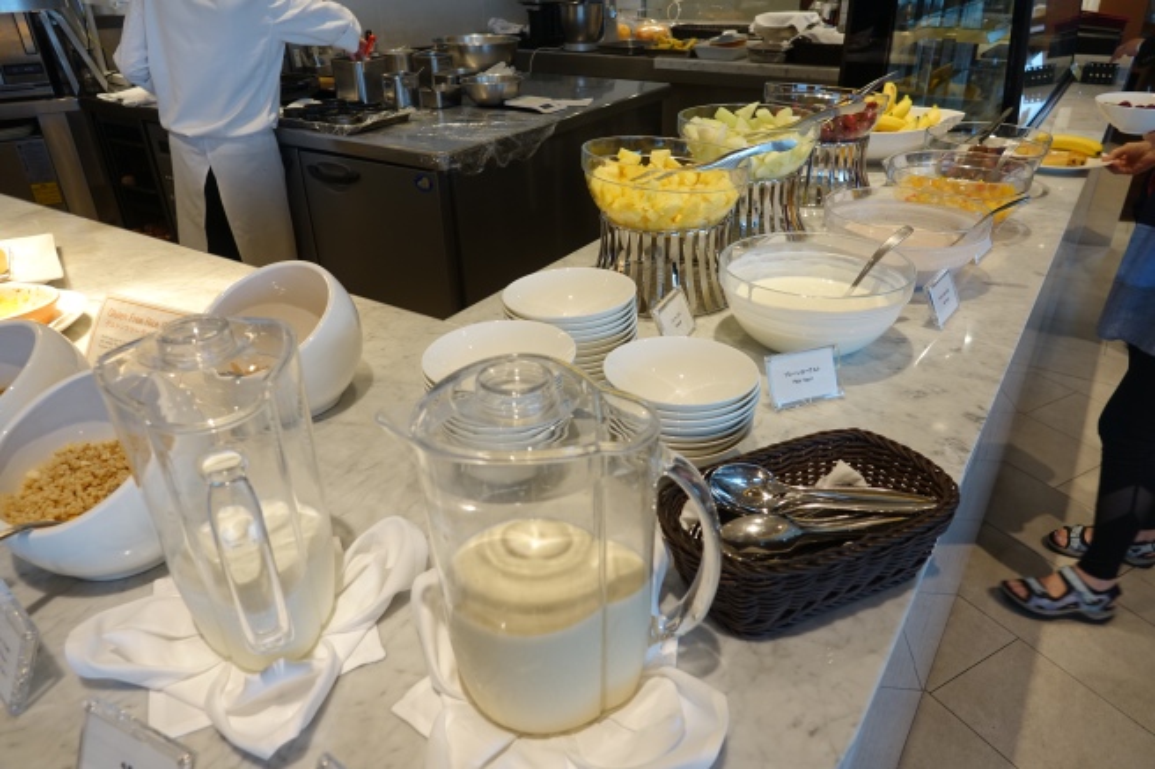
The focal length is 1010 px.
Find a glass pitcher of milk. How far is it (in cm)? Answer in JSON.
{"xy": [551, 539], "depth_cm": 67.1}
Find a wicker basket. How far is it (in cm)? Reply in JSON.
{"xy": [831, 567], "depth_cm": 78.1}
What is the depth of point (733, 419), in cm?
98.8
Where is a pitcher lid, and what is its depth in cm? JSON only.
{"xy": [529, 412], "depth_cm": 66.2}
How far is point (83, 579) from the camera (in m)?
0.869
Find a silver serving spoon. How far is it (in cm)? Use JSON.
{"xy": [779, 493], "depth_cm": 87.4}
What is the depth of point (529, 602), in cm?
65.9
